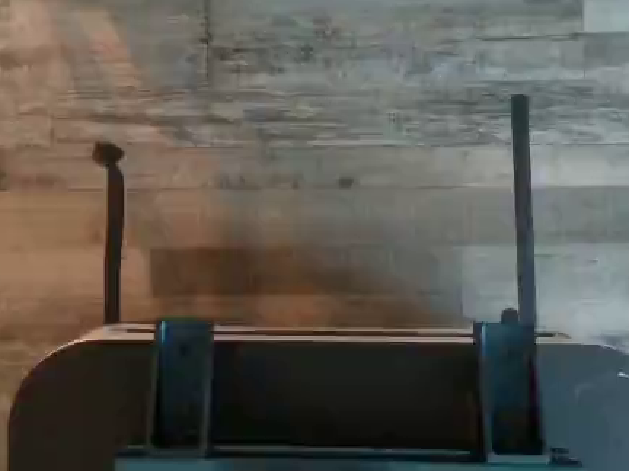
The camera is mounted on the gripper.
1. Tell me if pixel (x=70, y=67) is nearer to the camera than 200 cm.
yep
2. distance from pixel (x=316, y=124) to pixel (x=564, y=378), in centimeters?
43 cm
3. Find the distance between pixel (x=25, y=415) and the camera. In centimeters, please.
66 cm
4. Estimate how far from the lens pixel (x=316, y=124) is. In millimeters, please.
986 mm
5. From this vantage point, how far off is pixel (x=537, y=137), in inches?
39 in
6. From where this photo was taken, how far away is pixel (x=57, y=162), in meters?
0.98 m
